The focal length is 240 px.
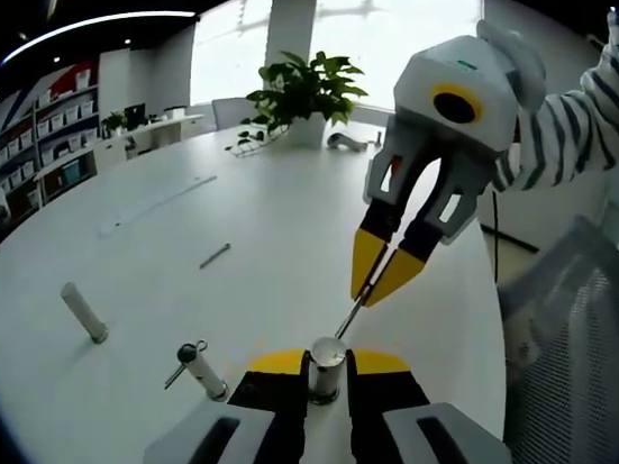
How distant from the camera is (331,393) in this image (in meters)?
0.140

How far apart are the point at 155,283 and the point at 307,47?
9.358 feet

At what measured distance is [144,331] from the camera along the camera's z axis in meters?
0.174

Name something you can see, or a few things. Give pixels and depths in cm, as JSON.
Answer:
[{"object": "metal pin", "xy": [328, 370], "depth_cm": 11.2}]

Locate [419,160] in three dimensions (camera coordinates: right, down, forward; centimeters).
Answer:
(7.3, -4.9, 14.3)

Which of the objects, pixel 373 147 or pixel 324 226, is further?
pixel 373 147

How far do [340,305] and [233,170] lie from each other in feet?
1.519

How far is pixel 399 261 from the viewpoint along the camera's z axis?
141mm

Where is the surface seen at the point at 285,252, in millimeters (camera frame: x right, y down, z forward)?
(-29, 25, 294)

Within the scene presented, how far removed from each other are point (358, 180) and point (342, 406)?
48.0cm

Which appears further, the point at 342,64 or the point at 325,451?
the point at 342,64

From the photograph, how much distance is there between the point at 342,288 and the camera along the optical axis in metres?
0.245

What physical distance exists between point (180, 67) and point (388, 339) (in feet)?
16.666

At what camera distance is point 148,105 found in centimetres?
399.7

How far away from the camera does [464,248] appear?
32.3 cm

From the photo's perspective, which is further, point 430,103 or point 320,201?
point 320,201

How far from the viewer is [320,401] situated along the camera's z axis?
0.139 metres

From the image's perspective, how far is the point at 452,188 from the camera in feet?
0.434
